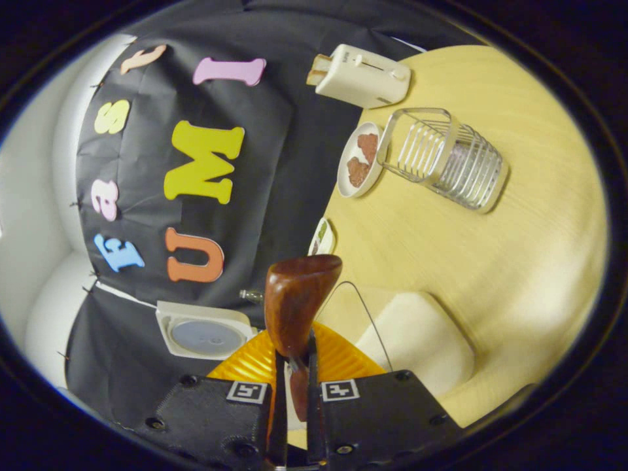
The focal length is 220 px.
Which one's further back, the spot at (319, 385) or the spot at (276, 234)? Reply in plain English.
When the spot at (319, 385) and the spot at (276, 234) are compared by camera distance, the farther is the spot at (276, 234).

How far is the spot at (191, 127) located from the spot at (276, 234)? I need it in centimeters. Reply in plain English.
distance from the spot at (191, 127) to the spot at (276, 234) is roughly 62 cm

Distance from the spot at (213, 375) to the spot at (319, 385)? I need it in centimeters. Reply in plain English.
Measured in 3D, the distance from the spot at (319, 385) to the spot at (213, 375) is 5 cm.

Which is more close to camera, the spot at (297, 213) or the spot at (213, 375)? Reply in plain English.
Between the spot at (297, 213) and the spot at (213, 375), the lens is nearest to the spot at (213, 375).

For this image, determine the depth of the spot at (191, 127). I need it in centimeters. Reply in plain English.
In camera coordinates, the spot at (191, 127) has a depth of 61 cm.

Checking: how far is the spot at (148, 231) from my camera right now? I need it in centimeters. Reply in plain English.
Looking through the camera, the spot at (148, 231) is about 74 cm away.

